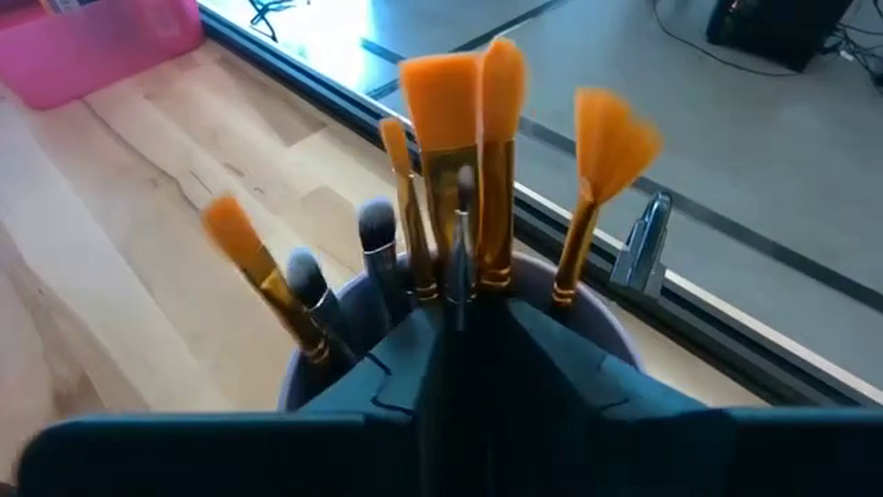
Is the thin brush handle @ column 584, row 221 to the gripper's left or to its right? right
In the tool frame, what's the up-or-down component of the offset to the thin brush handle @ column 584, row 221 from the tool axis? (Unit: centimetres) 2.5 centimeters up
